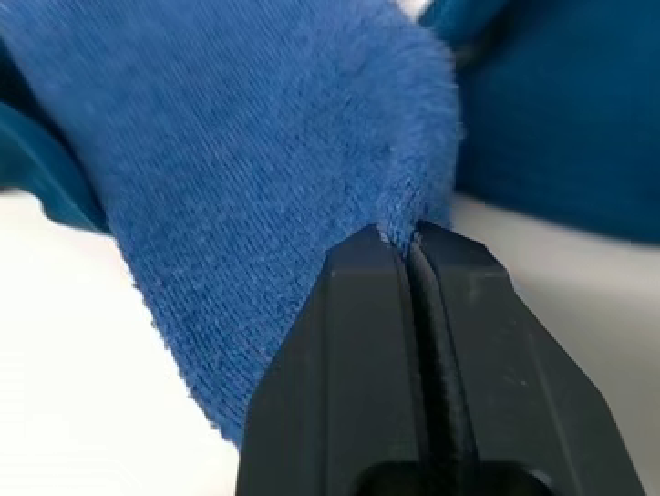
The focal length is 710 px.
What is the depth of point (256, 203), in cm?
13.0
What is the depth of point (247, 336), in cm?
11.9
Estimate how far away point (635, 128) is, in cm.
13.6
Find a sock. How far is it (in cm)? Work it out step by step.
Pixel: (252, 110)
Edge pixels: (93, 184), (403, 18)
Size in pixels = sqrt((403 - 93)^2 + (184 - 18)^2) = 352 px
True size ≈ 7.1 cm
Distance = focal length * true size / size in pixels = 710 * 7.1 / 352 = 14.3 cm
